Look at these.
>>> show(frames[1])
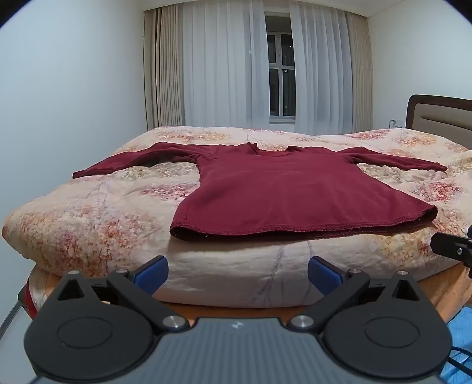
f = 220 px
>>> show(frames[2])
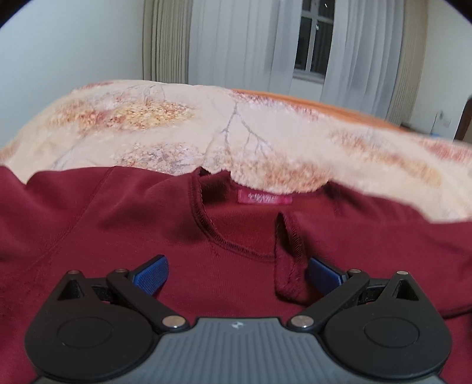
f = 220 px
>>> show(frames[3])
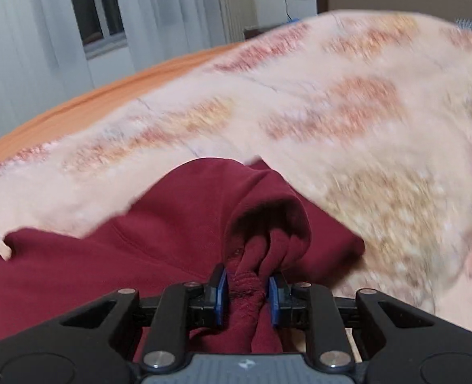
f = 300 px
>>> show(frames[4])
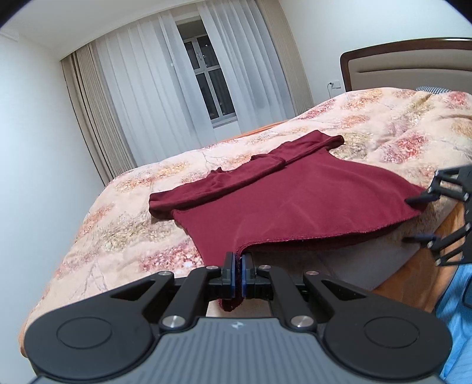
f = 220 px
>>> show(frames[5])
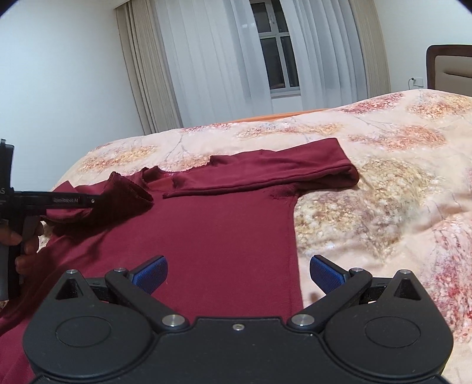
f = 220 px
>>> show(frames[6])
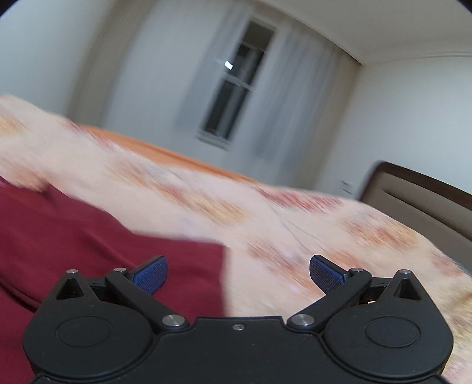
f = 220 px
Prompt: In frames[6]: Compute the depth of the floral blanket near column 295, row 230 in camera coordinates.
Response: 16.7 inches

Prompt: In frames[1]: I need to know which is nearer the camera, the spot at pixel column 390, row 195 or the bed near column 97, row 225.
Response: the bed near column 97, row 225

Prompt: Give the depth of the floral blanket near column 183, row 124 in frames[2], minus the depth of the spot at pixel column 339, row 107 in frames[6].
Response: -83.5 inches

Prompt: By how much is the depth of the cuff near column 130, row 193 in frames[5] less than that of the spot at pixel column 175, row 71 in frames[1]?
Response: 82.9 inches

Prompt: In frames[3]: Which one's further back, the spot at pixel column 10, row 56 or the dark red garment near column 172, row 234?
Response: the spot at pixel column 10, row 56

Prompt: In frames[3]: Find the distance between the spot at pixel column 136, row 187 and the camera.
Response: 12.8 inches

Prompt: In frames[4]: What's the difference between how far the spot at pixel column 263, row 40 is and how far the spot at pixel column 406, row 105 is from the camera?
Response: 69.0 inches

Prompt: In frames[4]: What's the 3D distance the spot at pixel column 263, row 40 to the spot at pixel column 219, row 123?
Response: 56.0 inches

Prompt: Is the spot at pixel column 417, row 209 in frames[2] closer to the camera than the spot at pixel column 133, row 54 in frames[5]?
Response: yes

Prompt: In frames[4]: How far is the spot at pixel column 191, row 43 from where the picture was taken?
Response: 113.7 inches

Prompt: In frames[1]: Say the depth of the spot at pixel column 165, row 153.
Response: 21.0 inches

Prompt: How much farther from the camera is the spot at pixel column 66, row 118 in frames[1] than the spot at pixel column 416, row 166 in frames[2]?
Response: 32.7 inches

